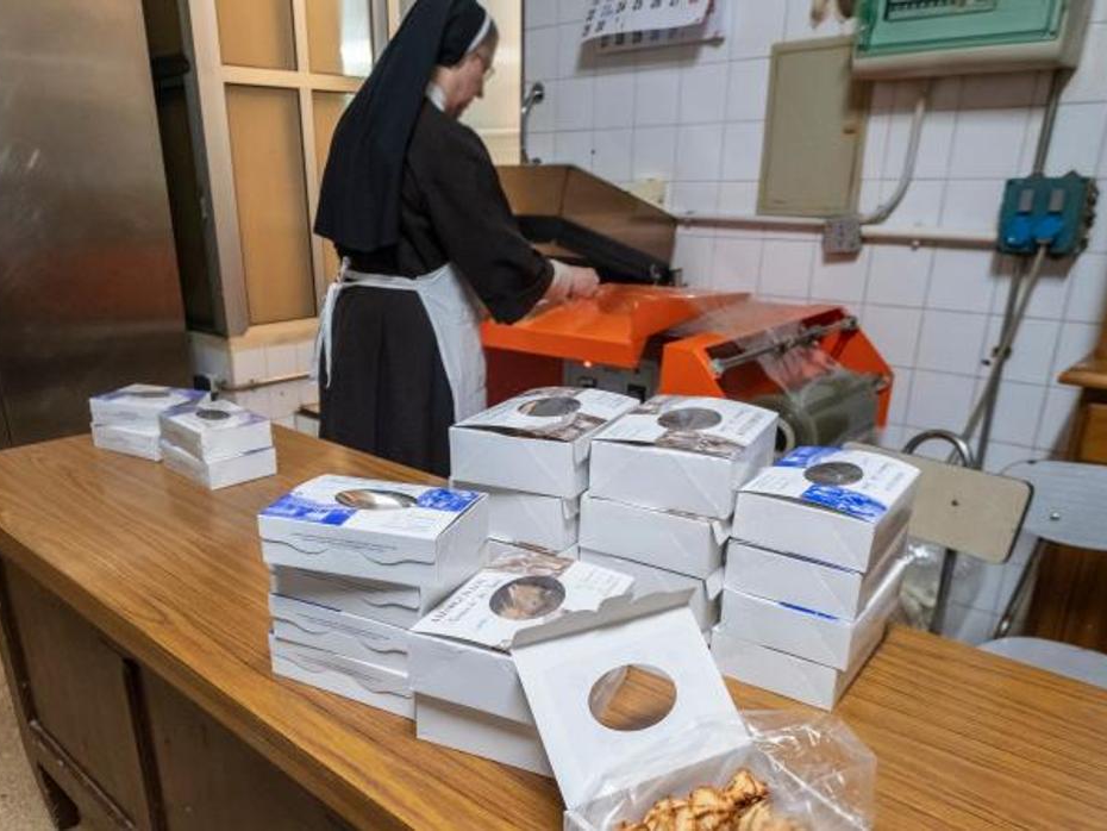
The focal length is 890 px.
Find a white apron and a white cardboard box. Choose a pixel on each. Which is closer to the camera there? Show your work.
White apron: pixel (443, 318), depth ≈ 211.5 cm
White cardboard box: pixel (590, 670), depth ≈ 86.6 cm
Comparison: 86.6 < 211.5
Closer to the camera: white cardboard box
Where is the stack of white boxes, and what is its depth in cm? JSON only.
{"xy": [812, 569], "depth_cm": 95.4}
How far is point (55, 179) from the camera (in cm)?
281.7
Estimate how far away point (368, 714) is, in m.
0.972
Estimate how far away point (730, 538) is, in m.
1.009
